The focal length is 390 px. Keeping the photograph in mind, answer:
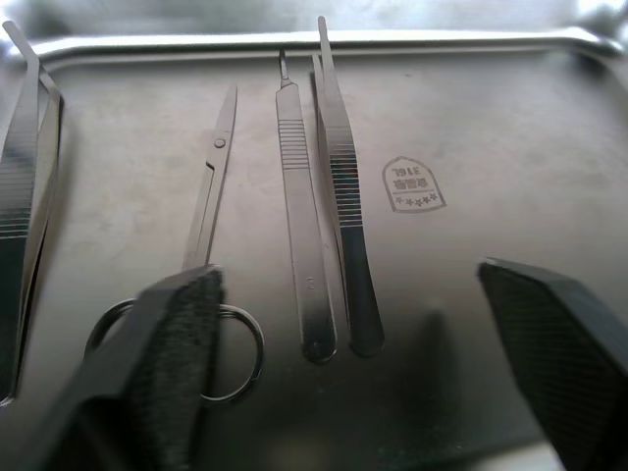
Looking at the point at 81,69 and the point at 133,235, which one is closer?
the point at 133,235

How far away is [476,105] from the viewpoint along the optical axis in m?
0.15

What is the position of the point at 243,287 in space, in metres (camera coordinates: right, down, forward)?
(-0.019, 0.015, 0.107)

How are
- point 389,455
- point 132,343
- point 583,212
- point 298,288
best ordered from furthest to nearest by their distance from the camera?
point 583,212
point 298,288
point 389,455
point 132,343

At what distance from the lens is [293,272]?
0.11 m

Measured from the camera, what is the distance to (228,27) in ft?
0.50

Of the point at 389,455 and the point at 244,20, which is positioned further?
the point at 244,20

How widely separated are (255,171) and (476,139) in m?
0.08

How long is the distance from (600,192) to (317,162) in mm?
104

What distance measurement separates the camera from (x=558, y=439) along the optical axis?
71 millimetres

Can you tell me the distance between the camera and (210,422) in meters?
0.09

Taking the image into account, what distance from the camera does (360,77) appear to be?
0.15 m

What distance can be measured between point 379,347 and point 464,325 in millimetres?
24

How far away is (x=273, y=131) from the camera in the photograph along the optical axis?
136 millimetres

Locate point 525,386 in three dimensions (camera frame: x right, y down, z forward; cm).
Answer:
(4.4, 3.2, 8.0)

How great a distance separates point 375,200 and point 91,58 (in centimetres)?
12.1

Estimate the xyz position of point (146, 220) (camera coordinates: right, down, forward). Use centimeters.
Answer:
(-5.1, -0.4, 11.6)

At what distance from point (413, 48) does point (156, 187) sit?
0.403 feet

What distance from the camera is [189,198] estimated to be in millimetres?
121

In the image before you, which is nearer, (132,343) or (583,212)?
(132,343)

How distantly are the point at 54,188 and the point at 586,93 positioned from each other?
8.32 inches

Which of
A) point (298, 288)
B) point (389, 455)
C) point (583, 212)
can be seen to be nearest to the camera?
point (389, 455)

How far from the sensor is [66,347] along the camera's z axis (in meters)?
0.09
